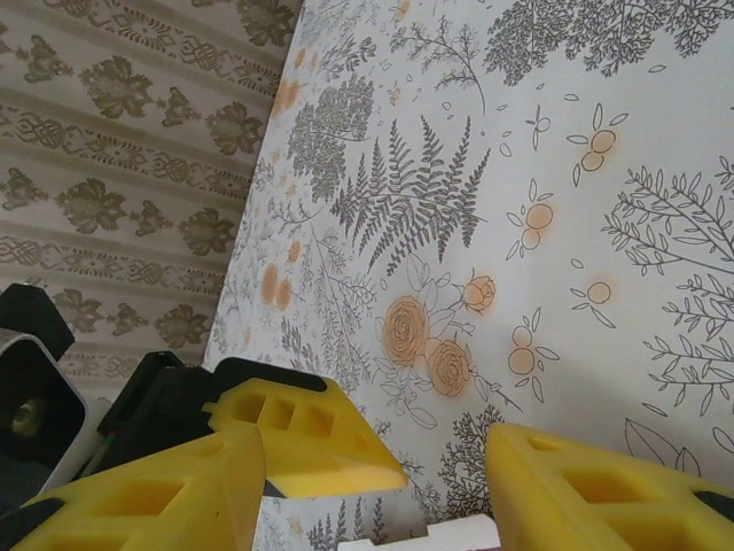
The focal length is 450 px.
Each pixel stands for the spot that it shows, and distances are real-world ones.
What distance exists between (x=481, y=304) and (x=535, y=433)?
0.413 ft

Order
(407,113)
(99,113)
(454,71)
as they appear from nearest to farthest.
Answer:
(454,71)
(407,113)
(99,113)

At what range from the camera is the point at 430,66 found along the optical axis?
0.274 m

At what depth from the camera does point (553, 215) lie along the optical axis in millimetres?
184

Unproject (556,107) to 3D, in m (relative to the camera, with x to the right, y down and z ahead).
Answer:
(0.080, -0.072, 0.192)

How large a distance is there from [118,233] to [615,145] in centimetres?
56.1

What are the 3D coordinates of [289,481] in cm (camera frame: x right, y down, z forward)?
(-2.8, 7.1, 15.4)

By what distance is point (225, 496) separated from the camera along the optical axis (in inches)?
2.76

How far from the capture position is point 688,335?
5.39 inches

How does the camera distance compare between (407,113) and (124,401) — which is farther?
(407,113)

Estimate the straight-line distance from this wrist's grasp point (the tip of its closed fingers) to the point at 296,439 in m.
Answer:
0.055

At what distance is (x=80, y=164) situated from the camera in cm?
51.2

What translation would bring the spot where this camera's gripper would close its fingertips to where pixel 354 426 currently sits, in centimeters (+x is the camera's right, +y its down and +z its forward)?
(-0.6, 1.3, 5.0)

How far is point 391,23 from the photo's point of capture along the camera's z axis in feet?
1.056

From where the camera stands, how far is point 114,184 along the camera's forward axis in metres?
0.535

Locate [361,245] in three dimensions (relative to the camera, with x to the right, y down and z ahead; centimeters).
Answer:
(-0.6, -2.0, 30.5)

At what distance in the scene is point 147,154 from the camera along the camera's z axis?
0.542 metres

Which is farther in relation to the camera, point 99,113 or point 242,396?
point 99,113

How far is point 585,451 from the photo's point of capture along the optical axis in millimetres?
76

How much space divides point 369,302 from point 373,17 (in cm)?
22.7

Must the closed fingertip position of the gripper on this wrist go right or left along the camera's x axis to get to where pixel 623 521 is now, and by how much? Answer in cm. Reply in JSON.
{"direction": "right", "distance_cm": 3.2}

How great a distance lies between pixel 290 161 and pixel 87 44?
269 millimetres

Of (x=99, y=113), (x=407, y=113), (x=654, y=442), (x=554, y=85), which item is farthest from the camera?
(x=99, y=113)

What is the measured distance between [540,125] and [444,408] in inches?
5.41

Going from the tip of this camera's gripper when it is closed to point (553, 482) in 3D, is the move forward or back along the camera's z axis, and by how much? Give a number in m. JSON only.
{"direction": "back", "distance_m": 0.027}

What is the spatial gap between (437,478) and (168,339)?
52.2cm

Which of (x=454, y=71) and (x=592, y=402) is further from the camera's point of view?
(x=454, y=71)
